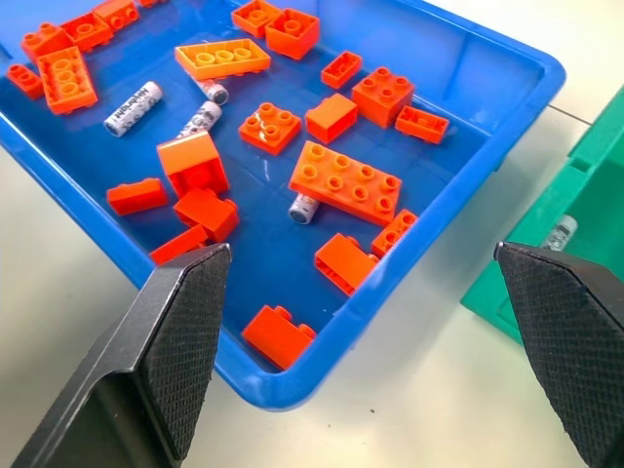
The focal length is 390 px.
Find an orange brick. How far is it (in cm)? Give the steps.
Location: (334, 179)
Edge pixels: (297, 164), (396, 204)
Apparent span = √((396 - 297)² + (204 - 164)²) = 107 px
Real span ≈ 6.0 cm
Distance from the camera = focal length · real span / apparent span = 390 · 6.0 / 107 = 21.9 cm
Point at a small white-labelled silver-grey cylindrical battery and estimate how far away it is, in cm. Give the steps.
Location: (141, 101)
Edge pixels: (109, 131), (158, 86)
Apparent span = √((158 - 109)² + (131 - 86)²) = 67 px
Real span ≈ 4.8 cm
Distance from the camera = focal length · real span / apparent span = 390 · 4.8 / 67 = 27.9 cm
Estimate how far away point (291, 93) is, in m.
0.281
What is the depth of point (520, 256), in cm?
9.1
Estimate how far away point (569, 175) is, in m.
0.182
